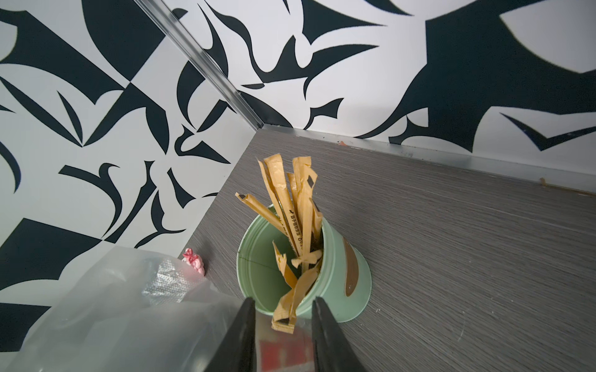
Out of the point at x=170, y=162 and the point at x=521, y=113, the one further from the camera is the point at x=170, y=162.
Of the two, the point at x=212, y=107 and the point at x=254, y=62, the one nearest the camera is the point at x=254, y=62.
The camera is separated from the point at x=312, y=77 by 37.3 cm.
Of the point at x=119, y=80 and the point at x=278, y=37, the more remote from the camera is the point at x=119, y=80.
The distance from the point at x=254, y=62 to the point at x=312, y=77 is 14.1 cm.
